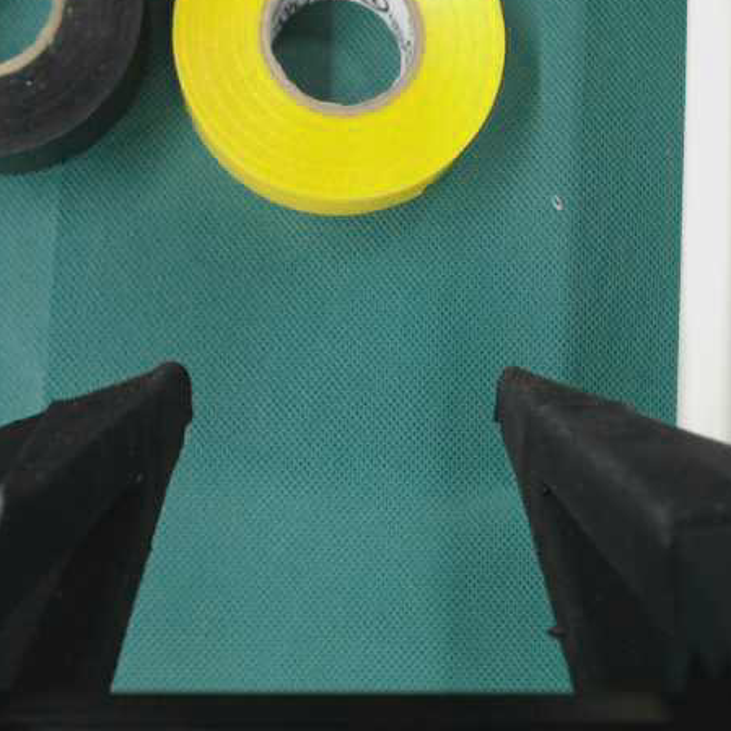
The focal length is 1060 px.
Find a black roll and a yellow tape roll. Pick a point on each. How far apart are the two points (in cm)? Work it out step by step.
Black roll: pixel (21, 113), depth ~ 22.6 cm
Yellow tape roll: pixel (315, 157), depth ~ 23.0 cm
Difference in the image plane ~ 6.3 cm
Depth difference = 23.0 - 22.6 = 0.4 cm
Straight-line distance = sqrt(difference in the image plane**2 + depth difference**2) = sqrt(6.3**2 + 0.4**2) = 6.3 cm
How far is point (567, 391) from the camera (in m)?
0.136
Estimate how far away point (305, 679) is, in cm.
24.1
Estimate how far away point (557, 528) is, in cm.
13.1
